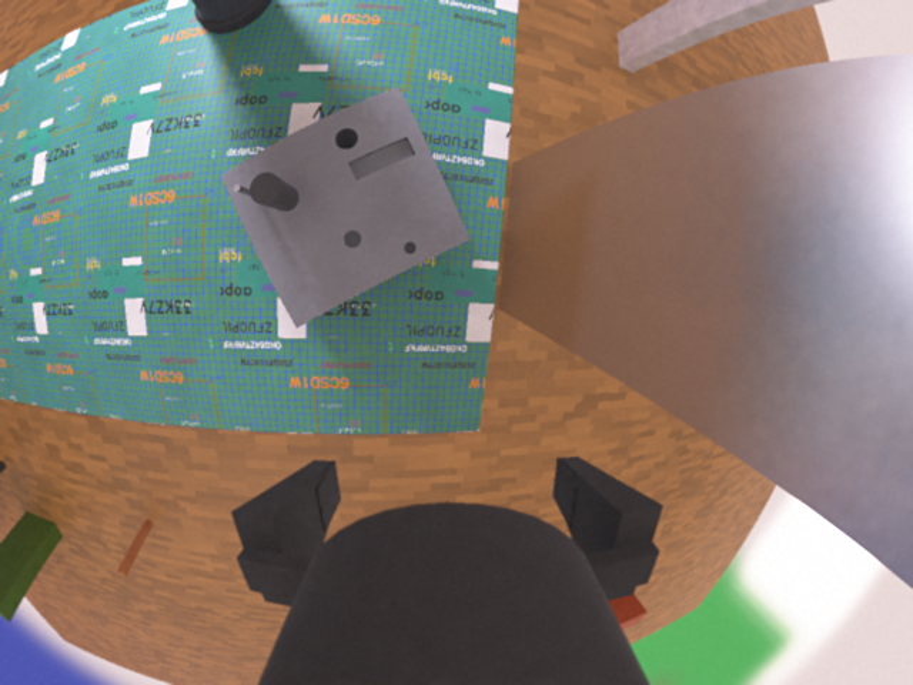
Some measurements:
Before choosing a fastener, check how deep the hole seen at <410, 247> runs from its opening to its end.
Roughly 0.3 inches.

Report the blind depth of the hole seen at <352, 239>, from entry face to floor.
Roughly 0.4 inches.

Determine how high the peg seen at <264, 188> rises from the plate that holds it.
Roughly 2.4 inches.

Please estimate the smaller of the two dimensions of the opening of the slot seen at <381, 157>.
Roughly 0.7 inches.

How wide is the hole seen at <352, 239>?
Roughly 0.5 inches.

